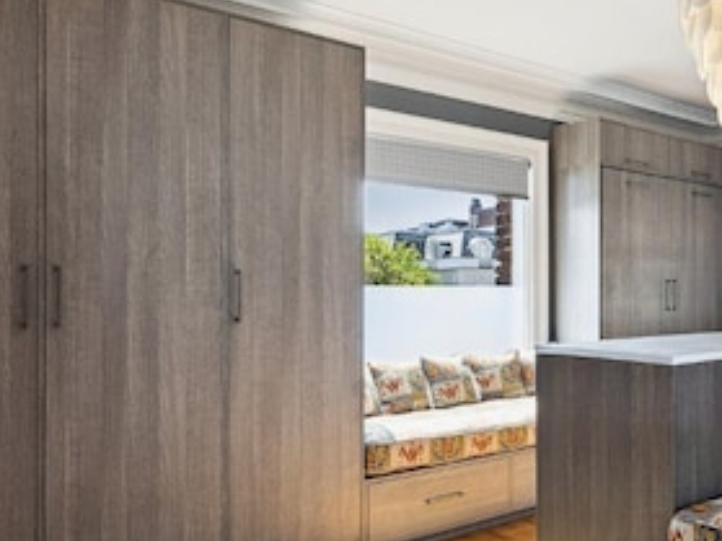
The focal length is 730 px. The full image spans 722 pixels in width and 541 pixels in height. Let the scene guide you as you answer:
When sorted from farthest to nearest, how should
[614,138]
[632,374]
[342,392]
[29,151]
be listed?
[614,138]
[342,392]
[29,151]
[632,374]

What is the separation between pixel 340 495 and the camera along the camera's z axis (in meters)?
3.36

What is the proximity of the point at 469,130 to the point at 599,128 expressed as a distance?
33.6 inches

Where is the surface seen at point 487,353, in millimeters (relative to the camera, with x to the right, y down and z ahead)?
(832, 537, 4625)

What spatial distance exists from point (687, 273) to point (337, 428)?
2939 millimetres

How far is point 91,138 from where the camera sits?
9.71ft

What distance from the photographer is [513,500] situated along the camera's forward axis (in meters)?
3.83

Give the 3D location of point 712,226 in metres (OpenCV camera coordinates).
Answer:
(2.64, -0.34, 5.07)

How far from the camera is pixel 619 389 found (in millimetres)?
2199

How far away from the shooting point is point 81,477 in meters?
2.88

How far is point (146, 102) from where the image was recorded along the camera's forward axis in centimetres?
305

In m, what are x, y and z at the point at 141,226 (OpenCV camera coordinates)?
(-0.77, -0.15, 3.02)

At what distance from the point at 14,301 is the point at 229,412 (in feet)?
2.75

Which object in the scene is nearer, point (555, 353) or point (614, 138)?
point (555, 353)

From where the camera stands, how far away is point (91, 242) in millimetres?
2946

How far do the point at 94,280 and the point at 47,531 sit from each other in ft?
2.91

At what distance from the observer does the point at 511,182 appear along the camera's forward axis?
15.5 ft

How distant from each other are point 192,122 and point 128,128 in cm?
23

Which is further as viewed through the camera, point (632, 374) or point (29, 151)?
point (29, 151)

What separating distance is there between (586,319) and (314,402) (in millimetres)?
2041

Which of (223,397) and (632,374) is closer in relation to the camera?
(632,374)

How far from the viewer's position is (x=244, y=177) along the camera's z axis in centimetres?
322

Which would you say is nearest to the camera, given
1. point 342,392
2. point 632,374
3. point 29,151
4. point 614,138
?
point 632,374
